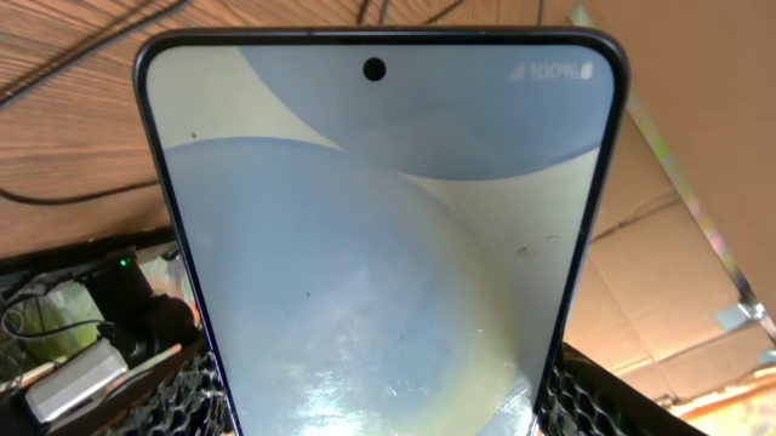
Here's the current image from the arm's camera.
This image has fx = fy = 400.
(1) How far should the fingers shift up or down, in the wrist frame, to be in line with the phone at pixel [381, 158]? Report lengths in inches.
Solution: 2.1 up
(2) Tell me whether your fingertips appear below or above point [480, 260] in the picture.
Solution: below
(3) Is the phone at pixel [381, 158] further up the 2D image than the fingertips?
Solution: yes
